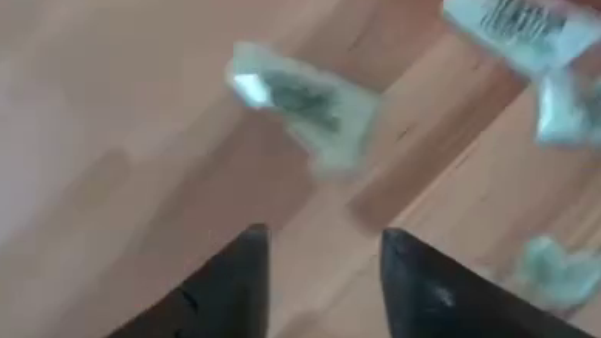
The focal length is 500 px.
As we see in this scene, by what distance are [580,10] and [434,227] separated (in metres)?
0.109

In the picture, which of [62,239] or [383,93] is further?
[383,93]

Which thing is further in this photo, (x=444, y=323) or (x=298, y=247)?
(x=298, y=247)

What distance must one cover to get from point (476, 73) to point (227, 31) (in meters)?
0.108

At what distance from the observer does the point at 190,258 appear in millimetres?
195

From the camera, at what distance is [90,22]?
0.176 m

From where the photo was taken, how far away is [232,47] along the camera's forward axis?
7.47 inches

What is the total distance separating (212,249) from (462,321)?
139 millimetres

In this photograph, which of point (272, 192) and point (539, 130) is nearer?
point (272, 192)

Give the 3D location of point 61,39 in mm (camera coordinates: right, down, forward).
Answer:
(-85, -46, 174)

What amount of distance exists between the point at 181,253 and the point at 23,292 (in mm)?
59

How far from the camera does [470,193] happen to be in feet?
0.733

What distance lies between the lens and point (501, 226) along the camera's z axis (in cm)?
22.9

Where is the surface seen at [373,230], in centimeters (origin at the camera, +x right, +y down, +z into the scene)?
(3.1, 2.6, 21.4)

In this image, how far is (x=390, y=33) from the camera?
20.5 centimetres

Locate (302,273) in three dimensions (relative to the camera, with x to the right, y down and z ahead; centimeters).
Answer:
(0.0, 4.3, 20.8)

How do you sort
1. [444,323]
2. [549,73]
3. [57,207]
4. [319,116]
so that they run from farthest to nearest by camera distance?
[549,73] → [319,116] → [57,207] → [444,323]

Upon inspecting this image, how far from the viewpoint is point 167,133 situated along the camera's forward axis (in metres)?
0.187

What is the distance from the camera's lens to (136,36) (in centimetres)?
18.1

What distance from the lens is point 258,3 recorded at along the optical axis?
191mm

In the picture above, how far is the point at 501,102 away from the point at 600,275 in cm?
10.3

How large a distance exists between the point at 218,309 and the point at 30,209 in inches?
5.49

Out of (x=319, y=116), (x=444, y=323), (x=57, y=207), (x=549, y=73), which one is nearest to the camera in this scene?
(x=444, y=323)
